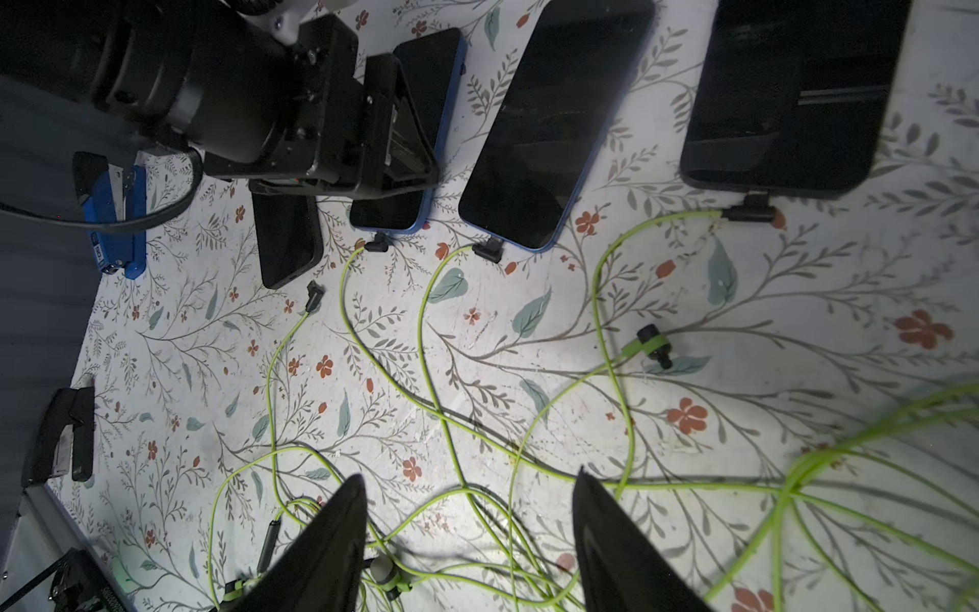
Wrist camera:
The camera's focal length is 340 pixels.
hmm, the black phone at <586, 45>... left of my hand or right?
right
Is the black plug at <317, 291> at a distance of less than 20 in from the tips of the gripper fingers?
yes
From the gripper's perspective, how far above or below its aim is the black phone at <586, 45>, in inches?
up 5 in
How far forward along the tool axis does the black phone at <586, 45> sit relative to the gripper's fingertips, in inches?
7 in
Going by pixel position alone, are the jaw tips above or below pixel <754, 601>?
above
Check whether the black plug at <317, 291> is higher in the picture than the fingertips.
yes
